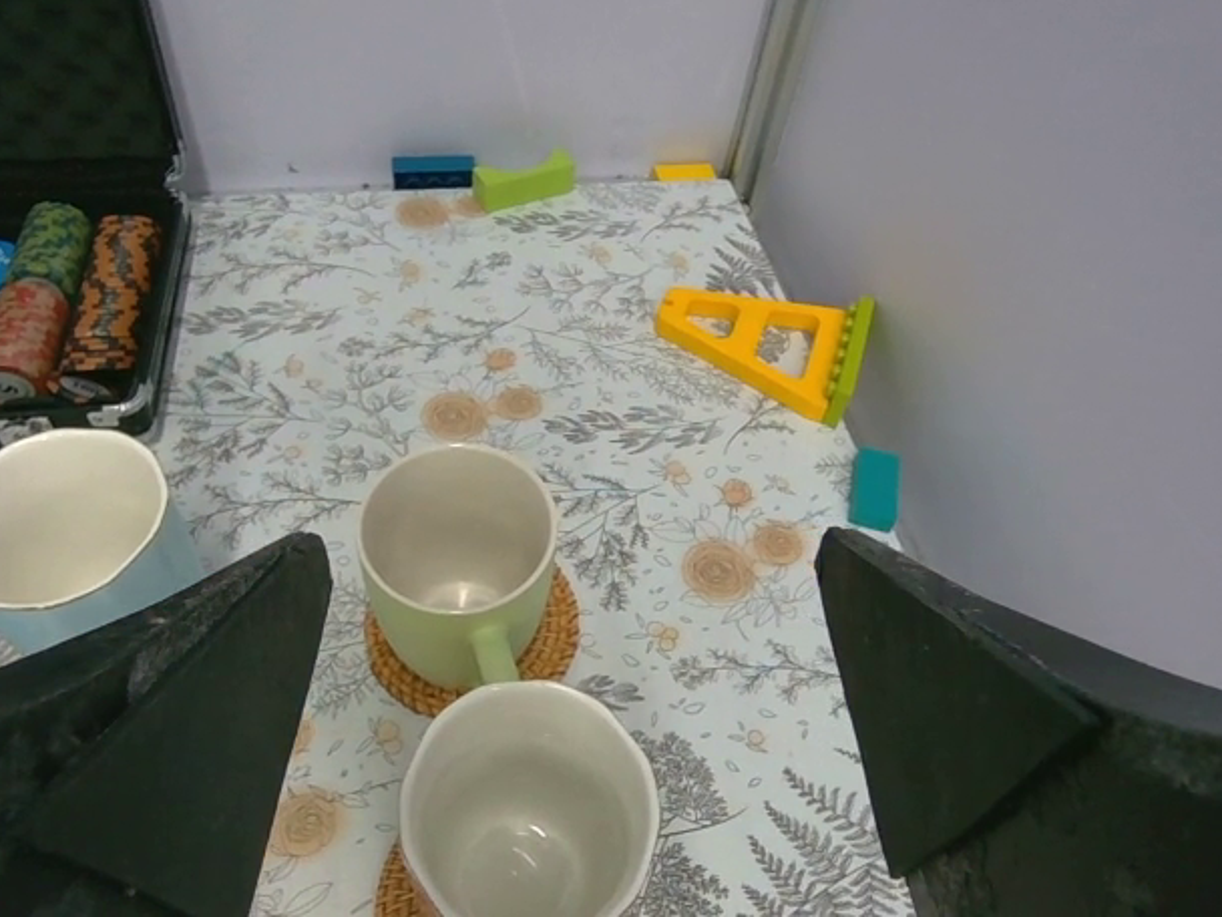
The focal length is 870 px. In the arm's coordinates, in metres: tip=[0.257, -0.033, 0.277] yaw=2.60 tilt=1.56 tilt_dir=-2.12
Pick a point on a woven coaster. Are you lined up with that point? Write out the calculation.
Woven coaster: at (553, 654)
Spot straight below the gripper: (525, 907)
Error right in the picture ≈ 0.011 m
Error up in the picture ≈ 0.113 m
Picture right, in the arm's axes = (cos(yaw), sin(yaw)) = (cos(2.60), sin(2.60)) = (-0.857, 0.516)
Picture up, in the arm's axes = (-sin(yaw), cos(yaw)) = (-0.516, -0.857)
Move = error right × picture right + error up × picture up = 0.011 × (-0.857, 0.516) + 0.113 × (-0.516, -0.857) = (-0.068, -0.091) m
Target = tip + move = (0.257, -0.033) + (-0.068, -0.091) = (0.189, -0.124) m
Distance to move = √((-0.068)² + (-0.091)²) = 0.114 m
Lined up (within 0.02 m)? 0.114 ≥ 0.02, so no
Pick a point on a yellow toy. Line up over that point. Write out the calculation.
Yellow toy: at (815, 393)
Spot straight below the gripper: (525, 907)
Error right in the picture ≈ 0.171 m
Error up in the picture ≈ 0.293 m
Picture right, in the arm's axes = (cos(yaw), sin(yaw)) = (cos(2.60), sin(2.60)) = (-0.857, 0.516)
Picture up, in the arm's axes = (-sin(yaw), cos(yaw)) = (-0.516, -0.857)
Move = error right × picture right + error up × picture up = 0.171 × (-0.857, 0.516) + 0.293 × (-0.516, -0.857) = (-0.298, -0.163) m
Target = tip + move = (0.257, -0.033) + (-0.298, -0.163) = (-0.041, -0.196) m
Distance to move = √((-0.298)² + (-0.163)²) = 0.340 m
Already lined up (within 0.02 m)? 0.340 ≥ 0.02, so no
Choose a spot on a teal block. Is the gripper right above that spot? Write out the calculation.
Teal block: at (873, 509)
Spot straight below the gripper: (525, 907)
Error right in the picture ≈ 0.192 m
Error up in the picture ≈ 0.208 m
Picture right, in the arm's axes = (cos(yaw), sin(yaw)) = (cos(2.60), sin(2.60)) = (-0.857, 0.516)
Picture up, in the arm's axes = (-sin(yaw), cos(yaw)) = (-0.516, -0.857)
Move = error right × picture right + error up × picture up = 0.192 × (-0.857, 0.516) + 0.208 × (-0.516, -0.857) = (-0.272, -0.079) m
Target = tip + move = (0.257, -0.033) + (-0.272, -0.079) = (-0.015, -0.112) m
Distance to move = √((-0.272)² + (-0.079)²) = 0.283 m
Lined up (within 0.02 m)? 0.283 ≥ 0.02, so no
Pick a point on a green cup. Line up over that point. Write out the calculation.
Green cup: at (459, 513)
Spot straight below the gripper: (525, 907)
Error right in the picture ≈ -0.037 m
Error up in the picture ≈ 0.147 m
Picture right, in the arm's axes = (cos(yaw), sin(yaw)) = (cos(2.60), sin(2.60)) = (-0.857, 0.516)
Picture up, in the arm's axes = (-sin(yaw), cos(yaw)) = (-0.516, -0.857)
Move = error right × picture right + error up × picture up = -0.037 × (-0.857, 0.516) + 0.147 × (-0.516, -0.857) = (-0.044, -0.145) m
Target = tip + move = (0.257, -0.033) + (-0.044, -0.145) = (0.213, -0.178) m
Distance to move = √((-0.044)² + (-0.145)²) = 0.152 m
Already lined up (within 0.02 m)? 0.152 ≥ 0.02, so no
